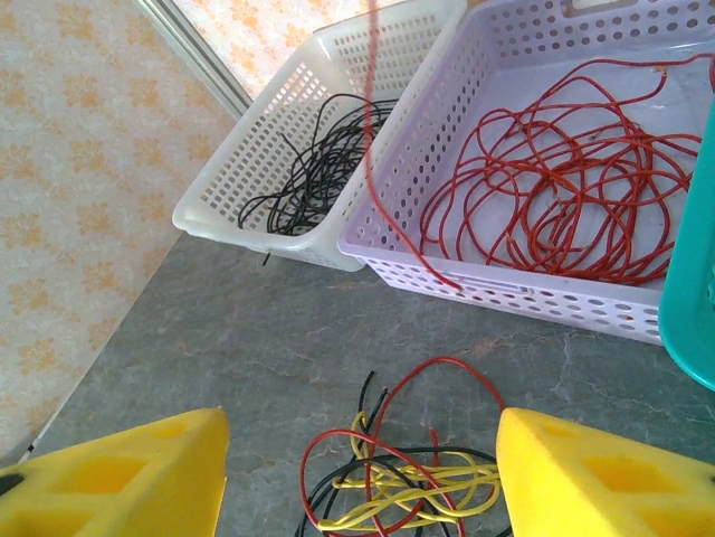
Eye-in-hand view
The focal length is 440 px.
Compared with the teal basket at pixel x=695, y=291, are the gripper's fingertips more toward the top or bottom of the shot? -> Bottom
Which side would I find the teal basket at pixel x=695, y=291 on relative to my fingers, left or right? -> Right
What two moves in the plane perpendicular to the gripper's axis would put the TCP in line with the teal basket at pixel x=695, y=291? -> 5.9in right; 0.9in down
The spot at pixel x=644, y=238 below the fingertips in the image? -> No
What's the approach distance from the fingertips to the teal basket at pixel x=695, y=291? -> 4.0in
